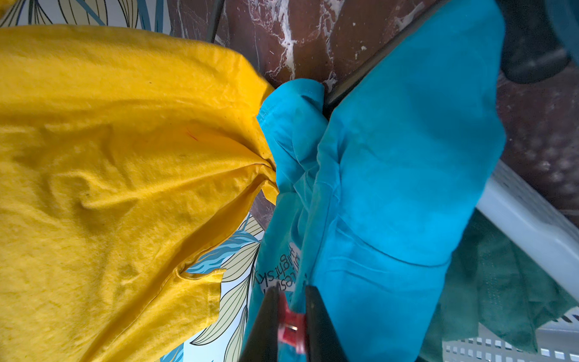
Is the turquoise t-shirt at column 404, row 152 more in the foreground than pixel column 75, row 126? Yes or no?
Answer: Yes
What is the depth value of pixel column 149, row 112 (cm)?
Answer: Close to 29 centimeters.
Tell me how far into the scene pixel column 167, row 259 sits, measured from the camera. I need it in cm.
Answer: I'd say 35 centimeters.
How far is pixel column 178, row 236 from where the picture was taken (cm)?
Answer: 35 centimeters.
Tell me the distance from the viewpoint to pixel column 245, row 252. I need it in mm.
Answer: The depth is 783 millimeters.
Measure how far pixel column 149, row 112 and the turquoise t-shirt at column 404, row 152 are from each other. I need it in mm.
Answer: They're about 314 millimeters apart.
